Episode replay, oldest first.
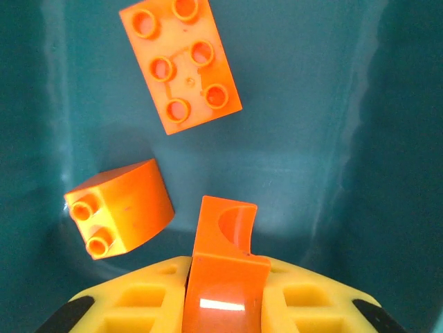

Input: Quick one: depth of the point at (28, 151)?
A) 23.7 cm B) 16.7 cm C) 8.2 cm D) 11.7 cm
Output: D
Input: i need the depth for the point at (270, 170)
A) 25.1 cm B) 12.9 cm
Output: B
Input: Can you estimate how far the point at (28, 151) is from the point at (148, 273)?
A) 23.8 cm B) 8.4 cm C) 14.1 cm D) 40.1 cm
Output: B
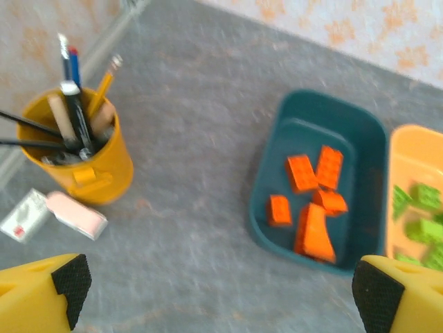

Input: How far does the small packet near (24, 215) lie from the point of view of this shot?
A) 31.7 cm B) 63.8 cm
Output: A
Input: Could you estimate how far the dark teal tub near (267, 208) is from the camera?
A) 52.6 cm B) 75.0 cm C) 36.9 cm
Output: C
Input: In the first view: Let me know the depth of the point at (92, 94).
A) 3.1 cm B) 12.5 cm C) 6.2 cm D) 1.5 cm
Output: B
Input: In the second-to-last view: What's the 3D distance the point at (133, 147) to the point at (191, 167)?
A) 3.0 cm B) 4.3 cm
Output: A
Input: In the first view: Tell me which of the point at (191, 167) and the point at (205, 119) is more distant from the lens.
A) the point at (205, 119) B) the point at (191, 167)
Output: B
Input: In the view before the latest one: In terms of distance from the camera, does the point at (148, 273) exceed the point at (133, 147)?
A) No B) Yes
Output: A
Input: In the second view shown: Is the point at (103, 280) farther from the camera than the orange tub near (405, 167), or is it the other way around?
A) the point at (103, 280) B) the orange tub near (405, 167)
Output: B
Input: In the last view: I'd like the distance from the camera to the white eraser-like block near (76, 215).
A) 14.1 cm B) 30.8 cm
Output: B
